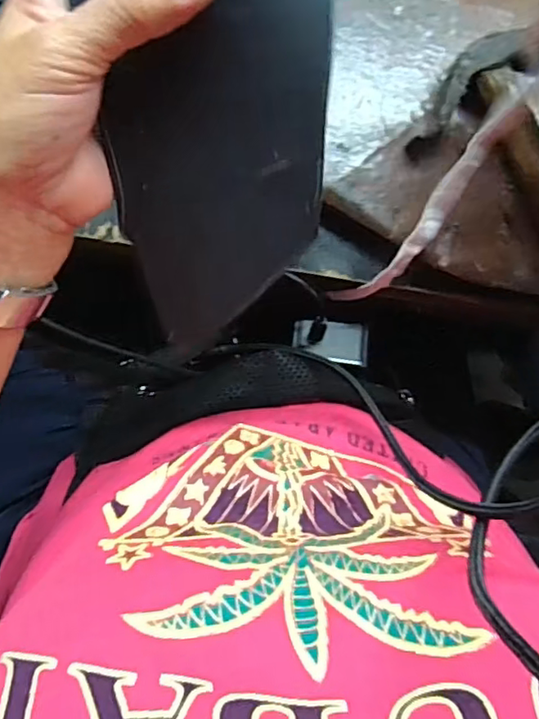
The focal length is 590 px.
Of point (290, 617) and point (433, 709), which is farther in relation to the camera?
point (290, 617)

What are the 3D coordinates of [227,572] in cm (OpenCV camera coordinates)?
(-1.7, 7.8, 22.7)

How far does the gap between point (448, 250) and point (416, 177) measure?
1.88 inches

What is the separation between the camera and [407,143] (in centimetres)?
34.9

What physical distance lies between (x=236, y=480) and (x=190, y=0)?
0.647 ft

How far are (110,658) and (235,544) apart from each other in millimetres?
65

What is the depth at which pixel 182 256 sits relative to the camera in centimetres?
25.1

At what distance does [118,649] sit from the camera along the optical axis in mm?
198

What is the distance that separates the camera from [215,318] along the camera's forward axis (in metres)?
0.269

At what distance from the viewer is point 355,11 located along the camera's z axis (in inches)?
13.58

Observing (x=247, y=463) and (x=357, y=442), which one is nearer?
(x=247, y=463)

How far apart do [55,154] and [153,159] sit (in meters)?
0.043

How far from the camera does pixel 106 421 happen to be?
0.412 m

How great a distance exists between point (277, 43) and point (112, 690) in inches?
8.62

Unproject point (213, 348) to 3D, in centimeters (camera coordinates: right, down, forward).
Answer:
(-4.1, -1.0, 41.8)

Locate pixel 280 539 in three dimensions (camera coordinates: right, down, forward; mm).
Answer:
(3, 73, 253)

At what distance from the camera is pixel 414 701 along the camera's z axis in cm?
19.5

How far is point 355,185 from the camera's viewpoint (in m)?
0.346

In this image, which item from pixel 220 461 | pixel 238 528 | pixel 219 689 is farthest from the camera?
pixel 220 461

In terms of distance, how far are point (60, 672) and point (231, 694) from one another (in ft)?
0.184

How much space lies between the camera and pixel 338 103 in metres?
0.345

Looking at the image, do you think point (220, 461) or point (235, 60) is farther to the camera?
point (220, 461)

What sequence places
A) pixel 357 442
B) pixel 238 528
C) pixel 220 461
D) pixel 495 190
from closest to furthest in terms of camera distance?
pixel 238 528
pixel 220 461
pixel 357 442
pixel 495 190
